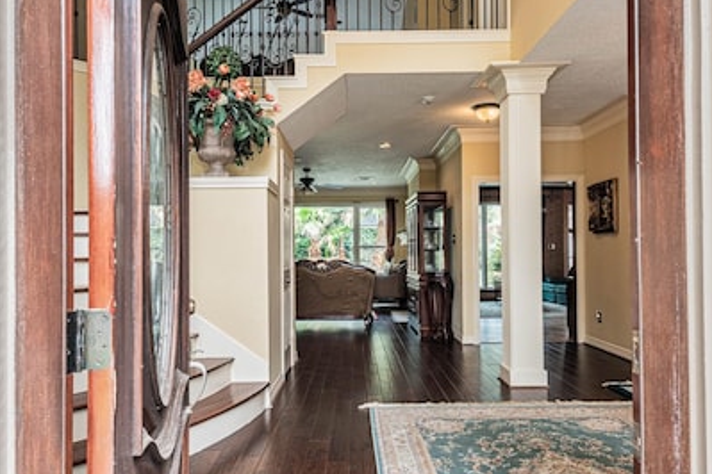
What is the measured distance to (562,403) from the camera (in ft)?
12.3

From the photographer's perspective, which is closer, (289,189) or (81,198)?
(81,198)

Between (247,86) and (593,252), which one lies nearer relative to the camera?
(247,86)

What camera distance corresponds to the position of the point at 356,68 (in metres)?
4.54

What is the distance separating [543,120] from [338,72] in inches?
110

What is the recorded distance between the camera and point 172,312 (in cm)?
134

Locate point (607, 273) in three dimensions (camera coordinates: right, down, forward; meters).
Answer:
(2.75, 0.40, 5.92)

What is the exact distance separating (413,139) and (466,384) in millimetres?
3853

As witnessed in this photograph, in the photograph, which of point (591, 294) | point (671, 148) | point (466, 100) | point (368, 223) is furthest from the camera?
point (368, 223)

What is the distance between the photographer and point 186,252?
59.0 inches

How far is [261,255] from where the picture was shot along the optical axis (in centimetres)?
377

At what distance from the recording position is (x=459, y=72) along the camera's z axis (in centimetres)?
454

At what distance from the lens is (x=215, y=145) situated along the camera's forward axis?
3.74 m

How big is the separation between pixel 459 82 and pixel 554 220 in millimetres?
5797

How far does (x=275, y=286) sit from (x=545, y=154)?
406 cm

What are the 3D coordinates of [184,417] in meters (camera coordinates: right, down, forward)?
(-0.46, 0.49, 1.43)

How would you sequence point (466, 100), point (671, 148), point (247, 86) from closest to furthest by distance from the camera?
1. point (671, 148)
2. point (247, 86)
3. point (466, 100)

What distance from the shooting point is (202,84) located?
3.63 m

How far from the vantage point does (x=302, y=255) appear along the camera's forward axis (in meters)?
13.4

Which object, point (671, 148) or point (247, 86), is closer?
point (671, 148)

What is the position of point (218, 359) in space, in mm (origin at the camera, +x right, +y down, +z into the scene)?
(-929, 827, 3611)

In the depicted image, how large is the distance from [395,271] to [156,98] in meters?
9.25

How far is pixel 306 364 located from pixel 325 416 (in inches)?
69.5
